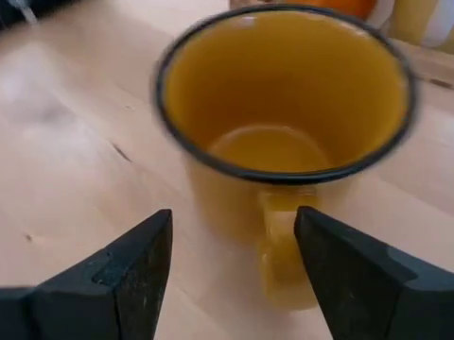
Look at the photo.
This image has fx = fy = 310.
1. To center the gripper on the handle @ column 285, row 235, go left or right?
Right.
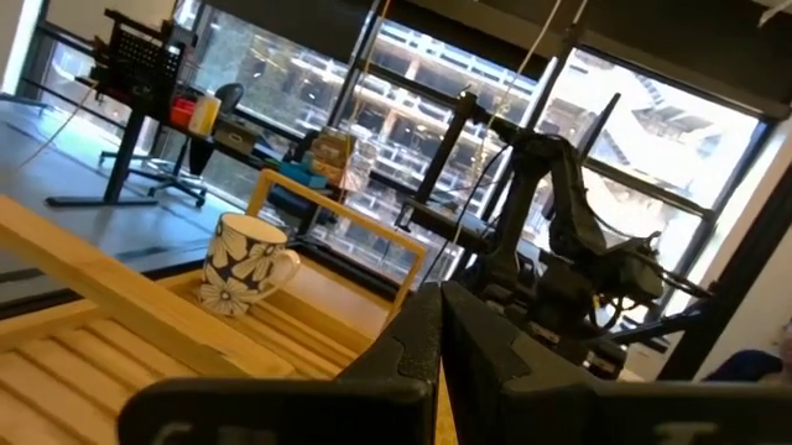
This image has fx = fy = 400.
2. To center the gripper on the flowered mug @ column 241, row 258, go left or right?
Left.
